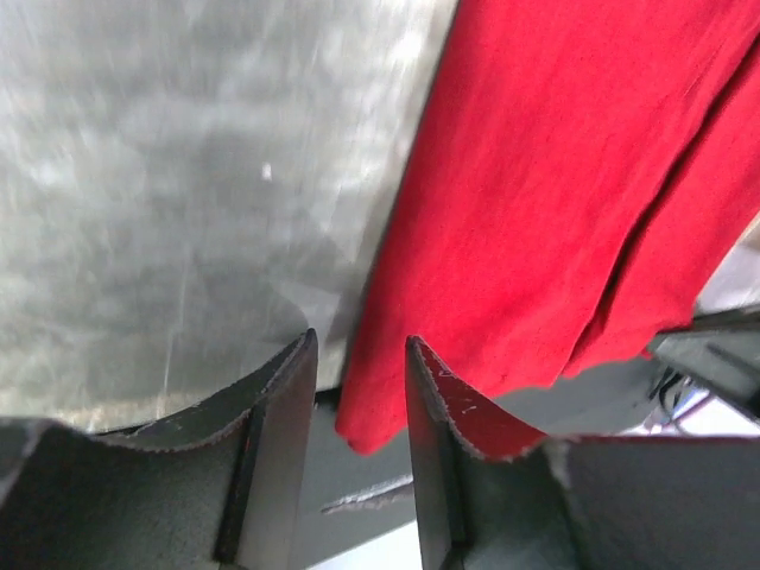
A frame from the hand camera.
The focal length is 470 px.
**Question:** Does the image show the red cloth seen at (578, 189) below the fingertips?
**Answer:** No.

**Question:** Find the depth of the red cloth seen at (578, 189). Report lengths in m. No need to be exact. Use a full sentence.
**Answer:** Looking through the camera, the red cloth seen at (578, 189) is about 0.18 m away.

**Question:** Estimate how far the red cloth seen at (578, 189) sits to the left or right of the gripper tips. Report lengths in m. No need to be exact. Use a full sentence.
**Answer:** The TCP must translate sideways to align with the red cloth seen at (578, 189), by 0.08 m to the right.

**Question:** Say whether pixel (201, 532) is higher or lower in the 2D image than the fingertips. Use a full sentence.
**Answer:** In the 2D image, pixel (201, 532) appears lower than the fingertips.

